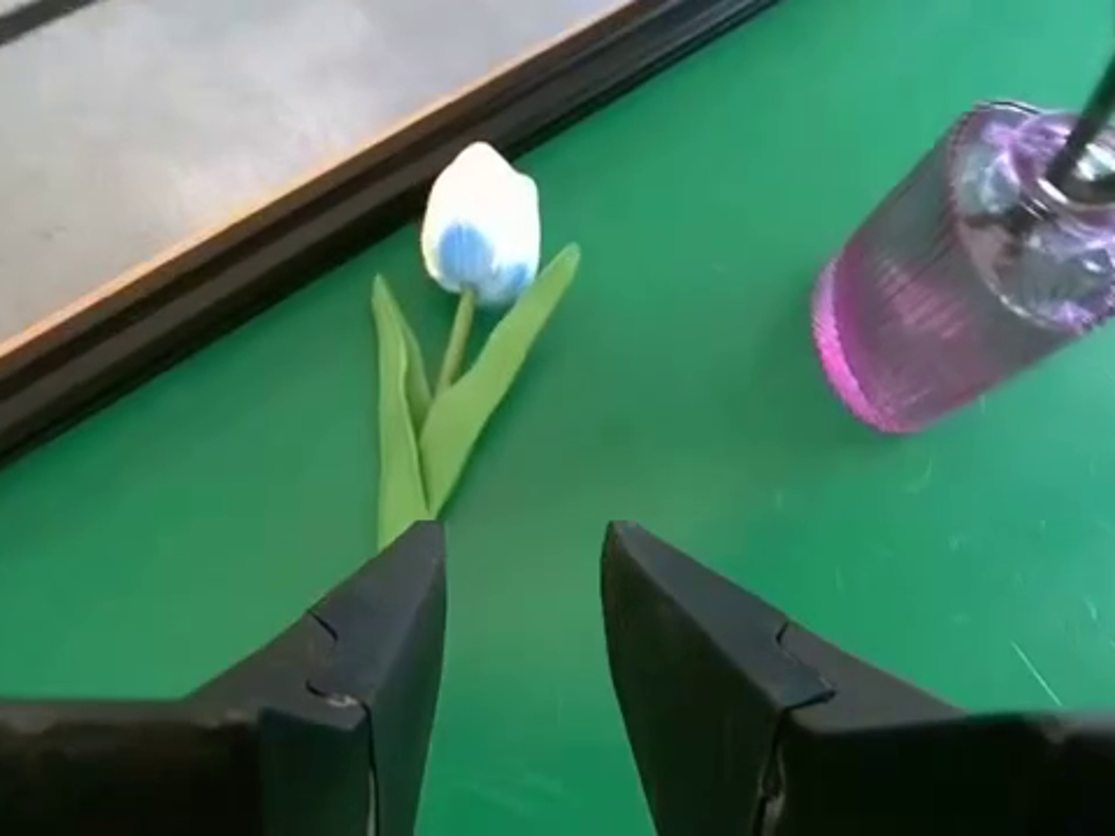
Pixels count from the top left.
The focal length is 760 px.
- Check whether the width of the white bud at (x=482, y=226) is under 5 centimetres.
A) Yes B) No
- A
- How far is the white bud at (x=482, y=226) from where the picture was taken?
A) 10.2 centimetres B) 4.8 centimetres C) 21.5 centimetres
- C
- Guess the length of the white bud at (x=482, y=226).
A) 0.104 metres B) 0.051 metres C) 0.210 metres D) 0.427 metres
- B
